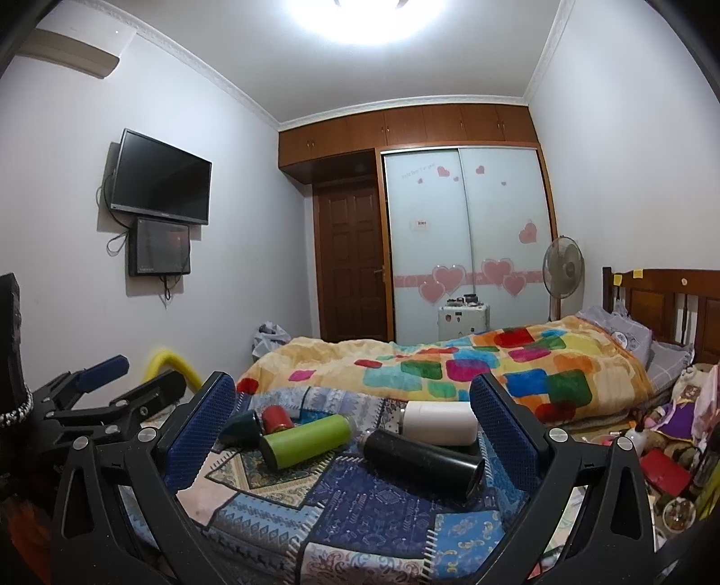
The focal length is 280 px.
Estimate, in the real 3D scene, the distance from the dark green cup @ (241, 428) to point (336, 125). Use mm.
roughly 2725 mm
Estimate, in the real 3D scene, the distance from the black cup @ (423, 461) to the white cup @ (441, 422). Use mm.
roughly 103 mm
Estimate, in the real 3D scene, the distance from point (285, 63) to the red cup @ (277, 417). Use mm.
roughly 2299 mm
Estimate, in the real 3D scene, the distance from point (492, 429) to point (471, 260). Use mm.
roughly 2312 mm
